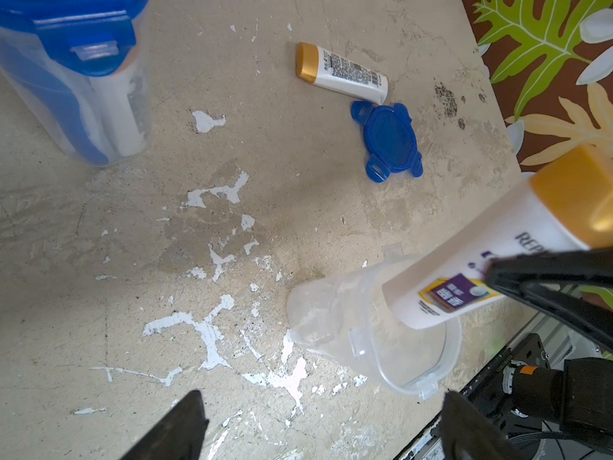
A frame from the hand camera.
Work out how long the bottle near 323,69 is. ~0.120 metres
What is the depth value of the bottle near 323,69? ~0.321 metres
